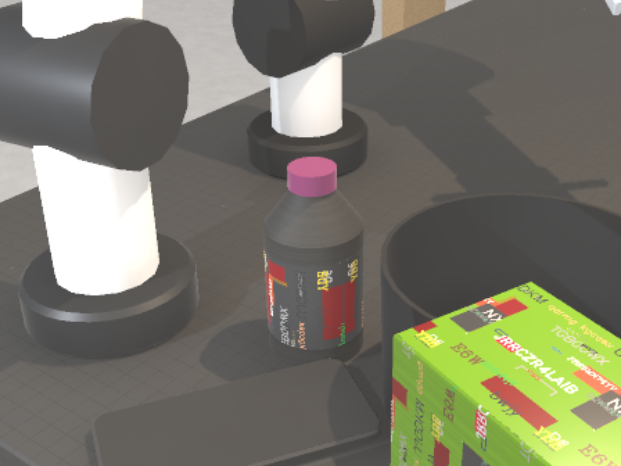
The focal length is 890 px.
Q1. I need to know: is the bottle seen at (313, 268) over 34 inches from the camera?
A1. No

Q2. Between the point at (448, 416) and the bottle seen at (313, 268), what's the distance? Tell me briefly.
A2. That's roughly 9.5 inches.

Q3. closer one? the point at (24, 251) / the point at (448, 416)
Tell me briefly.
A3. The point at (448, 416) is nearer.

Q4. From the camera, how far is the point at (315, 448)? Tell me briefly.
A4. It's 19.5 inches away.

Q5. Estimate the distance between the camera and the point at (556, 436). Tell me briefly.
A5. The depth is 10.6 inches.

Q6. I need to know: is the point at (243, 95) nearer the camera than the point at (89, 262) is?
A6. No

